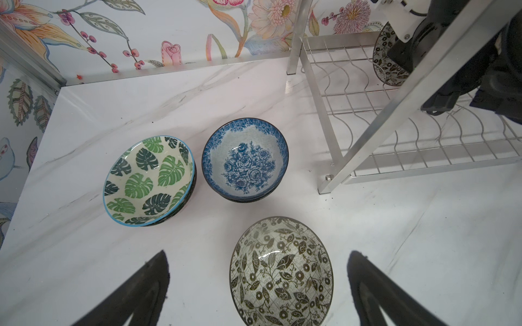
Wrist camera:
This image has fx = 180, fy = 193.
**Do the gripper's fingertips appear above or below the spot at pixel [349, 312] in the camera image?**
Above

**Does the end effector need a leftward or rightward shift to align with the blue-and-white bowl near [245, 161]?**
Left

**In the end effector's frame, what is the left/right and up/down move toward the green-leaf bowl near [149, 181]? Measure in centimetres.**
Left by 16.8 centimetres, down by 6.9 centimetres

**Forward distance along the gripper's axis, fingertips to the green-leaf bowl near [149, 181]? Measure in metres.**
About 0.176 metres

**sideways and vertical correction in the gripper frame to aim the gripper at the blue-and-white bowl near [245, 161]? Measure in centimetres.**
Left by 2.2 centimetres, down by 4.7 centimetres

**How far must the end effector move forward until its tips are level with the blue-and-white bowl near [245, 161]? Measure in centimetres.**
About 19.7 centimetres

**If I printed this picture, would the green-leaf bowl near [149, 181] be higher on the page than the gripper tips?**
Yes

